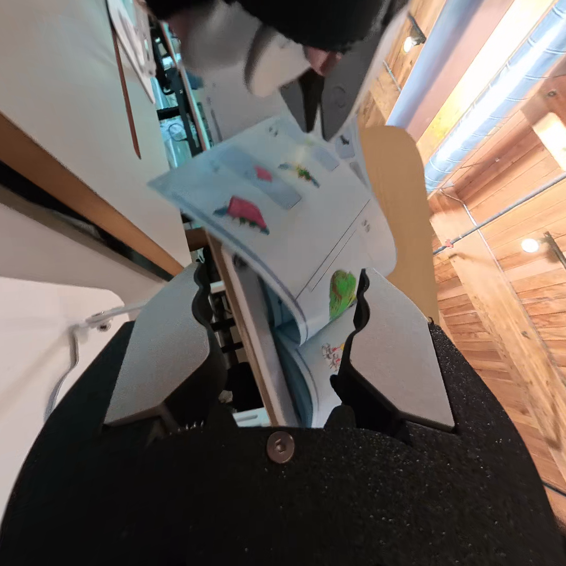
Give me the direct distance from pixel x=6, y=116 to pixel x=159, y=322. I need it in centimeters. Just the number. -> 19.2
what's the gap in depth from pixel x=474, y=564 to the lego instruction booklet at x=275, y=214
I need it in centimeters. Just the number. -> 10.4
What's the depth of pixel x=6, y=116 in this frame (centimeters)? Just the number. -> 15.2
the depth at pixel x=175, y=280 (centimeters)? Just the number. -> 10.7
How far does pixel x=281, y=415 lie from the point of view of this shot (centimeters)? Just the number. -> 19.1
